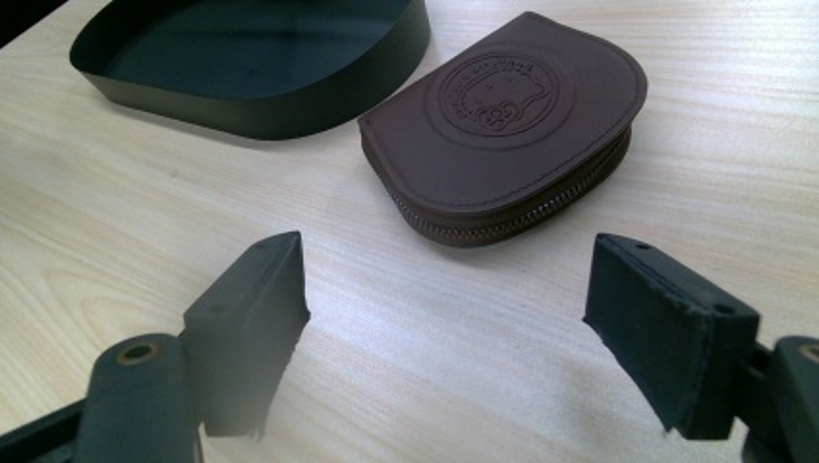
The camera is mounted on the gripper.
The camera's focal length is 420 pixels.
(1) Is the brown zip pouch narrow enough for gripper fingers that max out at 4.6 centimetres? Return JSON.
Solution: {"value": false}
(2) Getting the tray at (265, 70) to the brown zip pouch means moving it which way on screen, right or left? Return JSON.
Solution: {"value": "right"}
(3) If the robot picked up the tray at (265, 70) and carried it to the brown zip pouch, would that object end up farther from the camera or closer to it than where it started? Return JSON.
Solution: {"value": "closer"}
